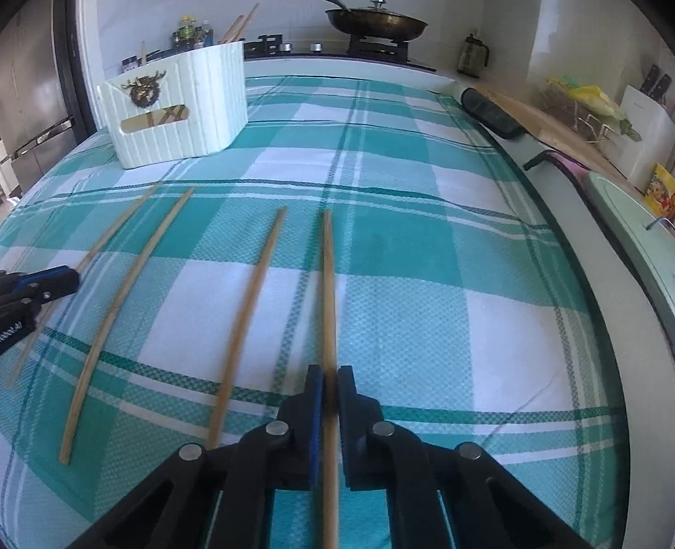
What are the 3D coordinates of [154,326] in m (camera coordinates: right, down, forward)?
(-0.103, 0.027, 0.131)

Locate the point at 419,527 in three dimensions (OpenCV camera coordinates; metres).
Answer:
(0.018, 0.051, 0.038)

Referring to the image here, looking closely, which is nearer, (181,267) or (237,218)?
(181,267)

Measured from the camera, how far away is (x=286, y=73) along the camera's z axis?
55.1cm

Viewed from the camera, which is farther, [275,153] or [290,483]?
[275,153]

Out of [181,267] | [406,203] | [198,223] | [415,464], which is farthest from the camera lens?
[406,203]

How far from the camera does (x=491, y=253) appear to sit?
7.31 inches

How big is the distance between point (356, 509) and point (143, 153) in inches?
14.49

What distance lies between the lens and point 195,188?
0.721ft

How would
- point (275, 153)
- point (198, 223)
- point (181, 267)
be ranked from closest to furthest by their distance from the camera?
point (181, 267), point (198, 223), point (275, 153)

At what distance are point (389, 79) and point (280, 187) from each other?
534mm

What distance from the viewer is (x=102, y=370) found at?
0.11 meters

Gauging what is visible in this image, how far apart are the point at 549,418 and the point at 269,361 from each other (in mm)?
156

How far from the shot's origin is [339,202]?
8.29 inches

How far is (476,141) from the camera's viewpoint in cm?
34.0

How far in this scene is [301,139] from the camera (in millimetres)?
290

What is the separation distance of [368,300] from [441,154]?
0.762 ft

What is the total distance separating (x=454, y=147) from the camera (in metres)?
0.31

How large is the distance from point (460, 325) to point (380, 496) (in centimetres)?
9.9

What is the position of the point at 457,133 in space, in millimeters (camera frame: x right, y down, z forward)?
(179, -214, 356)

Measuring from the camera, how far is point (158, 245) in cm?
17.2

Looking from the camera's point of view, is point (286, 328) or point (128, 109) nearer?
point (286, 328)

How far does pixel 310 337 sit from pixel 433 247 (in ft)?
0.34
